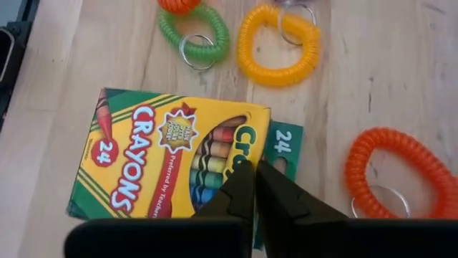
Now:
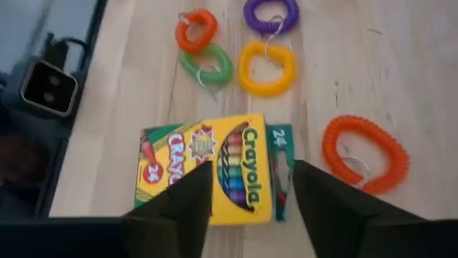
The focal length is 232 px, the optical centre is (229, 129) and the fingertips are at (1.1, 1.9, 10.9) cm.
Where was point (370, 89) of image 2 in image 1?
[418, 92]
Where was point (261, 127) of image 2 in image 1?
[262, 129]
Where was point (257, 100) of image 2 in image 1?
[261, 91]
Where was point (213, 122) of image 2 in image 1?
[199, 103]
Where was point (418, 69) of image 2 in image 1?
out of view
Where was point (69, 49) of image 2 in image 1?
out of view
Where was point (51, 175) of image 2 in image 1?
out of view
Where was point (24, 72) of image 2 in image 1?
out of view
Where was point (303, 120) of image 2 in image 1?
[319, 123]
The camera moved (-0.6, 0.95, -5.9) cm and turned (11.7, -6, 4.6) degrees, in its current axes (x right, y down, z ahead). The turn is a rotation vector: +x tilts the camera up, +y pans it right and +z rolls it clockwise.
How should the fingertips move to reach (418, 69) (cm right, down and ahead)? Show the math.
Match in image 1: out of view, so can't triangulate
Depth by eye: about 16.6 cm
Right of the camera: about 13.7 cm
Down from the camera: about -4.3 cm
Offset = (right, down, depth) - fingertips = (13.7, -4.3, 16.6) - (1.1, 1.9, 10.9) = (12.6, -6.2, 5.7) cm
Would closing now pinch that exact spot? no
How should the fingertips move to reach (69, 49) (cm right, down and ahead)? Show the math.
Match in image 1: out of view, so can't triangulate
Depth by eye: about 26.1 cm
Right of the camera: about -18.2 cm
Down from the camera: about -9.1 cm
Offset = (right, down, depth) - fingertips = (-18.2, -9.1, 26.1) - (1.1, 1.9, 10.9) = (-19.3, -11.0, 15.2) cm
Would closing now pinch that exact spot? no
